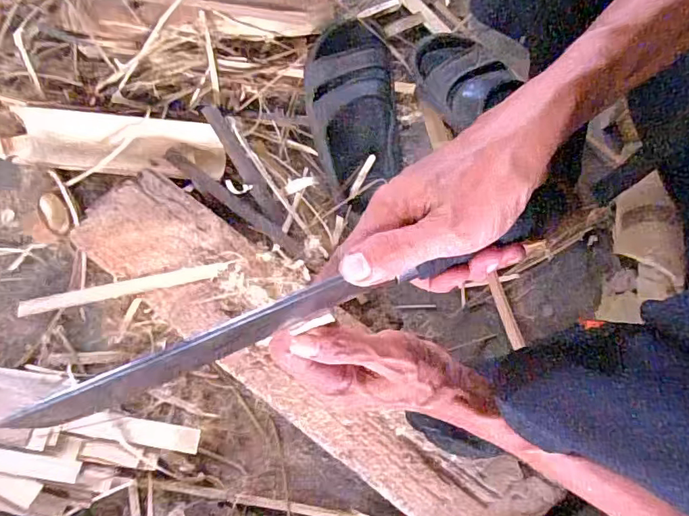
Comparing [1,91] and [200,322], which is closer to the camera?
[200,322]

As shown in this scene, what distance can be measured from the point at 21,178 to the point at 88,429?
1.004ft

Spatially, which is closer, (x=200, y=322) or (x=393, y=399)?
(x=393, y=399)

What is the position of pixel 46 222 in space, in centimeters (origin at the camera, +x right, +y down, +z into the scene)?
(-32.9, -4.1, 57.1)

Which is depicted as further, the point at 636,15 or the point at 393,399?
the point at 393,399

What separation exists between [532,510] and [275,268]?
13.42 inches

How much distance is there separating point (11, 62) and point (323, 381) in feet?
1.94

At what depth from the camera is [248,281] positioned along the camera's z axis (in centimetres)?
53.7

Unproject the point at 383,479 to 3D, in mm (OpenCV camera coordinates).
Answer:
(38, 210, 495)

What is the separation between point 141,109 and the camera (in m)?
0.60

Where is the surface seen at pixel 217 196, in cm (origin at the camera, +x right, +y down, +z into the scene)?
(-14.5, -7.1, 57.9)

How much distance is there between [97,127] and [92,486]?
1.263 ft

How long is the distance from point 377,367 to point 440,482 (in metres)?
0.24

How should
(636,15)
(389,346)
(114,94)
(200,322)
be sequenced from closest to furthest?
1. (636,15)
2. (389,346)
3. (200,322)
4. (114,94)

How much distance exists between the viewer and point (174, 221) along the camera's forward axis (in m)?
0.55

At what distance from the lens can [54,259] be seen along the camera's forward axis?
59.2cm

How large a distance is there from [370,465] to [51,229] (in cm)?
42.7

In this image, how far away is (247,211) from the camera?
22.81 inches

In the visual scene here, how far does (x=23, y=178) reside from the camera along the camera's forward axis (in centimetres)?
61.1

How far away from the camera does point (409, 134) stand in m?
0.61

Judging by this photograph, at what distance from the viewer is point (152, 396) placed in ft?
1.83

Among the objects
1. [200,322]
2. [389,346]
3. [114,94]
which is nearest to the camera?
[389,346]

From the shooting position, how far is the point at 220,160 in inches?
23.65
